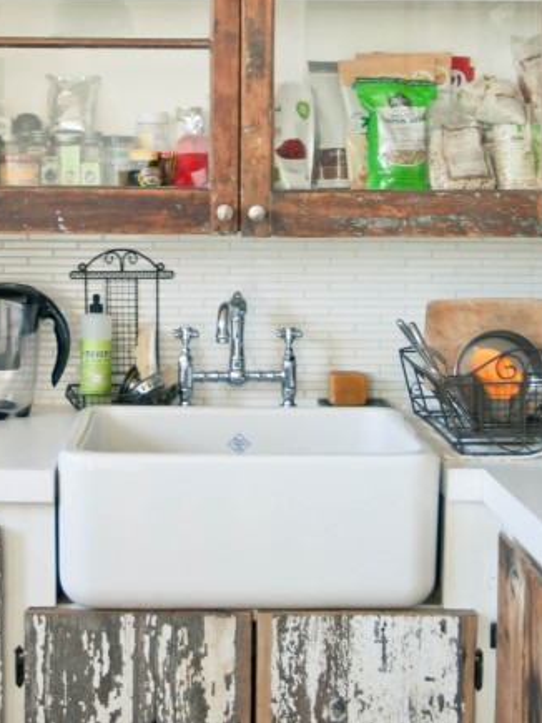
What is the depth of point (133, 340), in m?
2.572
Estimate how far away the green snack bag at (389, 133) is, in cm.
234.4
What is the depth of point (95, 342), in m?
2.469
